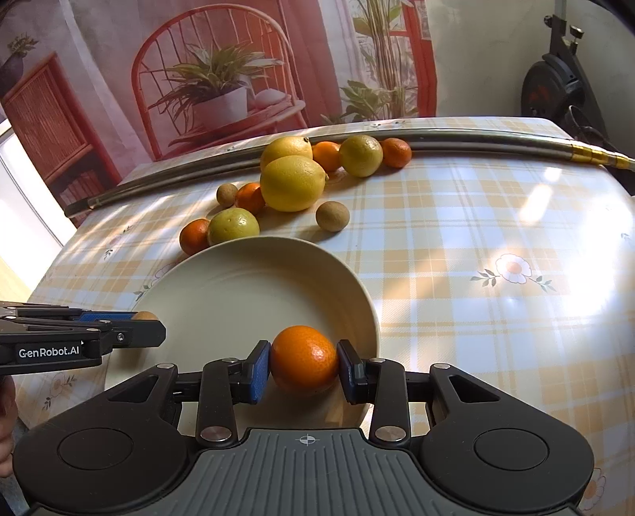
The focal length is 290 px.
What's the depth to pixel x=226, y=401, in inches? 2.7
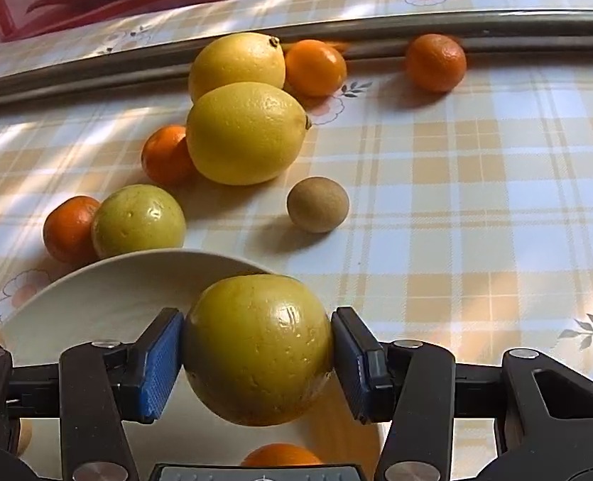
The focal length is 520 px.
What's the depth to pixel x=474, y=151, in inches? 10.6
